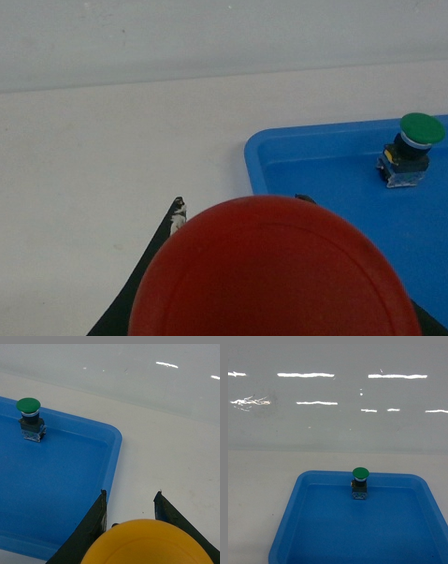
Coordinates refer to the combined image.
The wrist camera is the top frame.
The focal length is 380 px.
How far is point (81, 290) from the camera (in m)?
0.309
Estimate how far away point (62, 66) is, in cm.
51.2
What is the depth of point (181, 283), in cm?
6.9
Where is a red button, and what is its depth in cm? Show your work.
Pixel: (275, 272)
Opposite edges: (147, 269), (393, 269)
Size in pixels = 393 - 147 = 246 px
Physical size: about 4.5 cm
Depth = focal length * physical size / size in pixels = 380 * 4.5 / 246 = 7.0 cm
